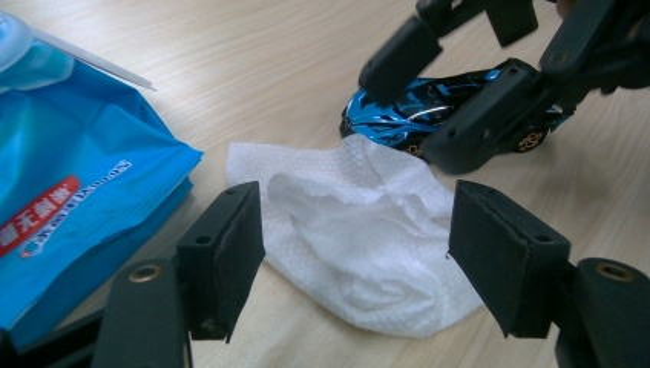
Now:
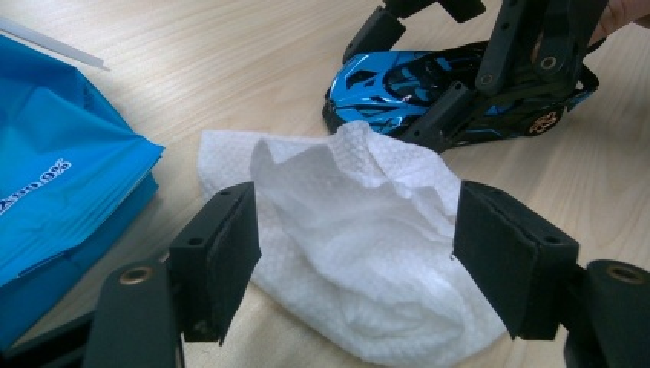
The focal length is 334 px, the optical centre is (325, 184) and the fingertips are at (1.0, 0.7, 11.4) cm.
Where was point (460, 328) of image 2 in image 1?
[433, 301]
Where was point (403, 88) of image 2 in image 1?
[409, 109]
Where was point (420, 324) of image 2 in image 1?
[403, 299]
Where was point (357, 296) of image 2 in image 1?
[352, 277]
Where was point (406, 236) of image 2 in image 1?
[395, 232]
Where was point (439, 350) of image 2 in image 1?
[416, 317]
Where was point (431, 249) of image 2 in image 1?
[415, 243]
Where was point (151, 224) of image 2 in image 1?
[186, 216]
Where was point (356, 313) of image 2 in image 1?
[351, 289]
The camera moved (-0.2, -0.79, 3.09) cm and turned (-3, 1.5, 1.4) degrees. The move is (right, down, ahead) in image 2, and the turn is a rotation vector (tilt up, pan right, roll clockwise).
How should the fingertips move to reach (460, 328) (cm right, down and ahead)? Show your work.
Same point in image 1: (433, 301)
Lens distortion: small
Without the rotation = (433, 301) rotated by (3, -1.5, -1.4) degrees = (424, 278)
Disparity in y = 278 - 328 = -50 px
Pixels from centre = 278 - 184 = 94 px
Depth = (focal length * move down - pixels from centre * move ahead) / disparity = (334 * (-0.79) - 94 * 3.09) / (-50) = (-263.86 - 290.46) / (-50) = -554.32 / (-50) = 11.1 cm
Right of the camera = (x - centre x) * depth / focal length = (460 - 325) * 11.1 / 334 = 4.5 cm
Down from the camera = (y - centre y) * depth / focal length = (328 - 184) * 11.1 / 334 = 4.8 cm
From the fingertips = (right, down, depth) - fingertips = (4.5, 4.8, 11.1) - (1.0, 0.7, 11.4) = (3.5, 4.1, -0.3) cm
Would closing now pinch that exact spot? no
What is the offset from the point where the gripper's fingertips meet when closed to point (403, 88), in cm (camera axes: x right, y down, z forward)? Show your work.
Same point in image 1: (409, 109)
Lens distortion: small
Without the rotation = (409, 109) rotated by (3, -1.5, -1.4) degrees = (399, 89)
Disparity in x = 399 - 403 = -4 px, too small to triangulate
Estimated depth: about 18.1 cm
Right of the camera = (x - centre x) * depth / focal length = (403 - 325) * 18.1 / 334 = 4.2 cm
Down from the camera = (y - centre y) * depth / focal length = (88 - 184) * 18.1 / 334 = -5.2 cm
From the fingertips = (right, down, depth) - fingertips = (4.2, -5.2, 18.1) - (1.0, 0.7, 11.4) = (3.2, -5.9, 6.7) cm
Would closing now pinch that exact spot? no
